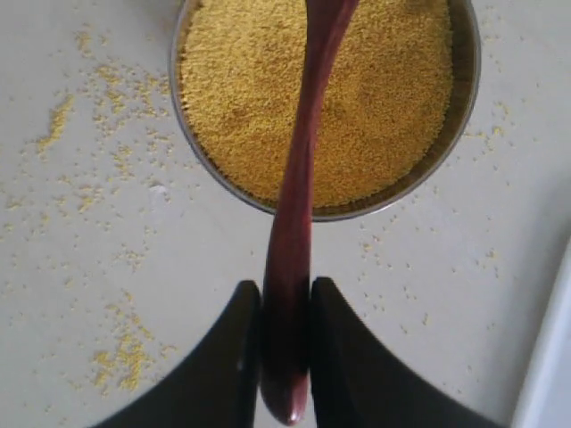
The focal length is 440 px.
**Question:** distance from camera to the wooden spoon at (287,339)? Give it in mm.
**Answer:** 105 millimetres

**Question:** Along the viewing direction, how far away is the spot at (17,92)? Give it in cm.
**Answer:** 27.4 centimetres

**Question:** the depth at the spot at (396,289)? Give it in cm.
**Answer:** 26.5 centimetres

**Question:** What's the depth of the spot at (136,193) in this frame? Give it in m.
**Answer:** 0.272 metres

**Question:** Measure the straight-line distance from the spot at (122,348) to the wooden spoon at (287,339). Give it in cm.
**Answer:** 20.7 centimetres

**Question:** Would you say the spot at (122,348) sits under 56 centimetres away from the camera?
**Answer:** yes

